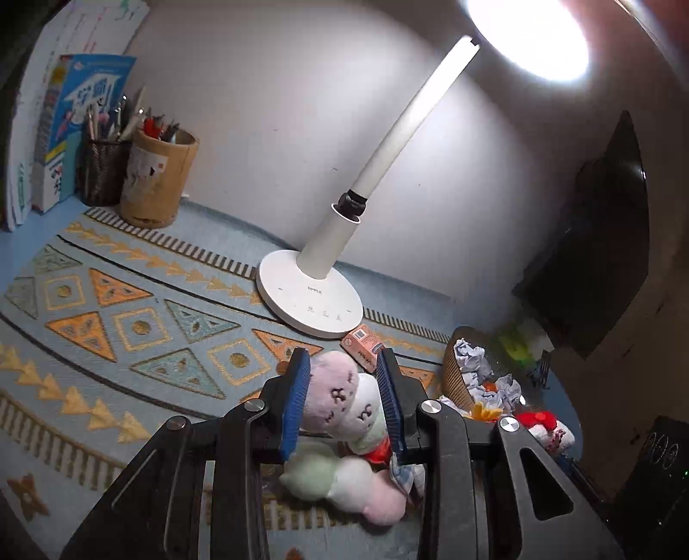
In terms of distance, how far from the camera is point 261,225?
401 millimetres

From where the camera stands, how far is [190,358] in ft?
0.662

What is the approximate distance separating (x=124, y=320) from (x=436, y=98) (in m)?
0.413

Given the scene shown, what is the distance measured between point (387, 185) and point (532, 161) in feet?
1.032

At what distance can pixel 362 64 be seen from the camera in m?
0.269

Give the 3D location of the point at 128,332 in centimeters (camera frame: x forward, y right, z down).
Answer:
(17.6, -18.8, 4.0)

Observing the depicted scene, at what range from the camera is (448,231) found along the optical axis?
457 millimetres

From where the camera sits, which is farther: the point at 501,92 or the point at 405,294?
the point at 405,294

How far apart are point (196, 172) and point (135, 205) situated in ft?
0.372

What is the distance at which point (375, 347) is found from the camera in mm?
325

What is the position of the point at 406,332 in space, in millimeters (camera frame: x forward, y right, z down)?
(438, 111, 76)

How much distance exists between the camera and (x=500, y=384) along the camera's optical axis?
1.255 ft

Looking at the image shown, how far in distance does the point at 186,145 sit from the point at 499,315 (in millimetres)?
774

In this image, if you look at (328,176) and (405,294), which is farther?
(405,294)

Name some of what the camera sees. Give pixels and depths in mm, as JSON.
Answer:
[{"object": "three-ball plush skewer", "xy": [344, 398], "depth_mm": 134}, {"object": "patterned mat", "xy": [128, 327], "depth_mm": 180}]

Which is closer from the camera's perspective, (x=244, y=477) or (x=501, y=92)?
(x=244, y=477)

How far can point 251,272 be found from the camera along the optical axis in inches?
13.29

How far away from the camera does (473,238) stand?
47.3 centimetres
